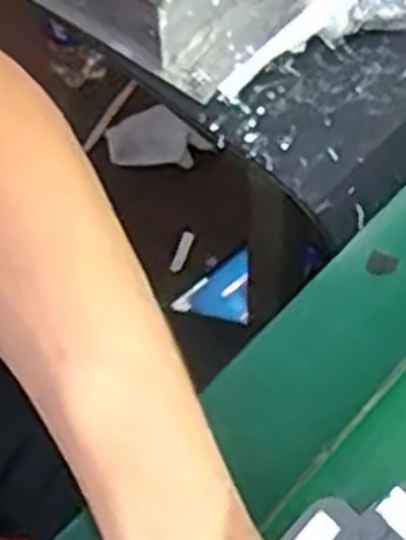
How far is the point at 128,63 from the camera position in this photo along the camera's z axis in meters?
0.473

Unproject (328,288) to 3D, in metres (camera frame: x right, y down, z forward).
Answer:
(0.057, 0.008, 0.399)

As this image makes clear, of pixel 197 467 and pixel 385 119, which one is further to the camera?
pixel 385 119

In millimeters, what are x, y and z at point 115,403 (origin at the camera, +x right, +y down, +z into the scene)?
(-30, 46, 306)

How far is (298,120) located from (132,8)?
0.101 metres

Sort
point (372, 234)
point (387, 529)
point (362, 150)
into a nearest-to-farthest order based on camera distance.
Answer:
point (387, 529)
point (372, 234)
point (362, 150)

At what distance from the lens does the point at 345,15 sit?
1.442ft

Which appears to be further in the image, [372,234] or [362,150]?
[362,150]

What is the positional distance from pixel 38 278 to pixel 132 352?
0.043 meters

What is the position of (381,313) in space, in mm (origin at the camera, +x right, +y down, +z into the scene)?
(79, 19, 391)

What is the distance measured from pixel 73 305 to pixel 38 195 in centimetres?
4.7

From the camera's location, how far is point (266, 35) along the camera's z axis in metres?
0.478

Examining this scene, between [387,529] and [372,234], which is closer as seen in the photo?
[387,529]

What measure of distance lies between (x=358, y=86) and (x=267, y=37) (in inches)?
2.25

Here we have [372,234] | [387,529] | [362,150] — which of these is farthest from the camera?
[362,150]

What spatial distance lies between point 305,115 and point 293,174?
0.121 ft

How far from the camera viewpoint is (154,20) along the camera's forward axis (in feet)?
1.448

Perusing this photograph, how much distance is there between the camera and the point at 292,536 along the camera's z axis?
0.282m

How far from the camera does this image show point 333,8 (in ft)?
1.446

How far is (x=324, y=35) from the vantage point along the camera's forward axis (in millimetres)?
455

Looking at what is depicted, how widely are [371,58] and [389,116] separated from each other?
0.039 meters

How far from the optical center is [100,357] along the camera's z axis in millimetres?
311

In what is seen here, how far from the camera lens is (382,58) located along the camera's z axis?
47.2 cm
